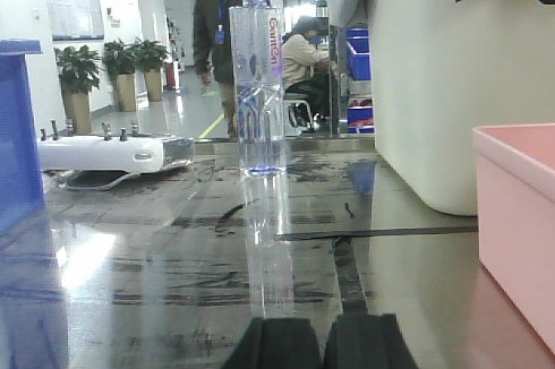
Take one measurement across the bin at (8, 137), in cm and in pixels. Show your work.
Physical size ≈ 16.1 cm
Opposite edges: (8, 40), (8, 228)
Size in pixels = 228 - 40 = 188 px
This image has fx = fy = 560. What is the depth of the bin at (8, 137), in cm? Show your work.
Distance = focal length × physical size / size in pixels = 560 × 16.1 / 188 = 48.0 cm
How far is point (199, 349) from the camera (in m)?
0.316
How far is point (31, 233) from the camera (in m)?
0.492
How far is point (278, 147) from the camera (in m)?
0.708
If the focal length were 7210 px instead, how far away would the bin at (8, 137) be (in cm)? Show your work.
Distance = focal length × physical size / size in pixels = 7210 × 16.1 / 188 = 617.5 cm
